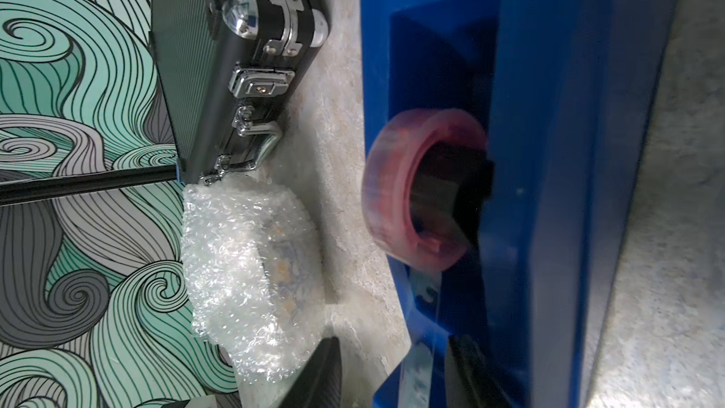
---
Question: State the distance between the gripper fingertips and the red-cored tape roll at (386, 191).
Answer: roughly 5 centimeters

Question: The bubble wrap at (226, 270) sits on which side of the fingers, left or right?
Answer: left

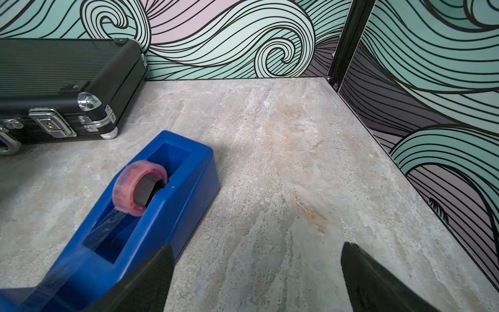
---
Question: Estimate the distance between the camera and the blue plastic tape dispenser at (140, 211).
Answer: roughly 13 centimeters

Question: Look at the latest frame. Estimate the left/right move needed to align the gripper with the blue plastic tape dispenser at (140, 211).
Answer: left: 9 centimeters

